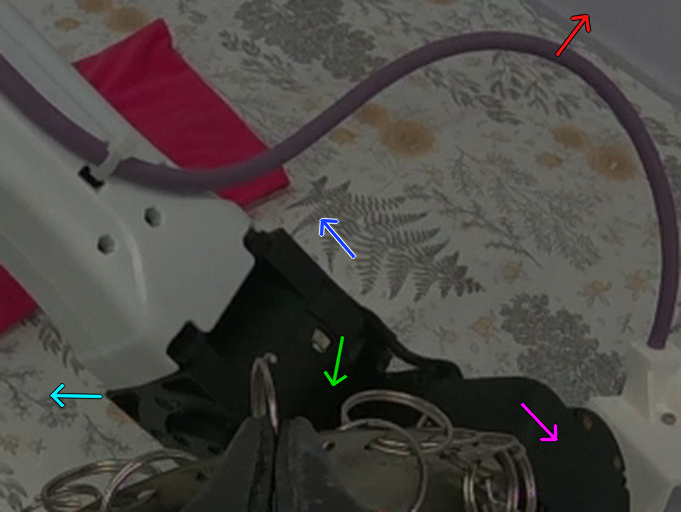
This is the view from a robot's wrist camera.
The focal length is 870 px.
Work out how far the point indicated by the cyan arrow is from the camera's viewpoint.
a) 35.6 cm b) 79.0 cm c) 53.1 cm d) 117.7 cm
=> c
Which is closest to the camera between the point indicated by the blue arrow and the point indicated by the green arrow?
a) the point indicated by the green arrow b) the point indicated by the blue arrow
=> a
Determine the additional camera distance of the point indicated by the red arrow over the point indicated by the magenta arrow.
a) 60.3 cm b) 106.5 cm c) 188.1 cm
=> a
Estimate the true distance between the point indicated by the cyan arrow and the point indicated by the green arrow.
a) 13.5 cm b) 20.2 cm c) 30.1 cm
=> c
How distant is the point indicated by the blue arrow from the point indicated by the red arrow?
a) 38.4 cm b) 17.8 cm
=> a
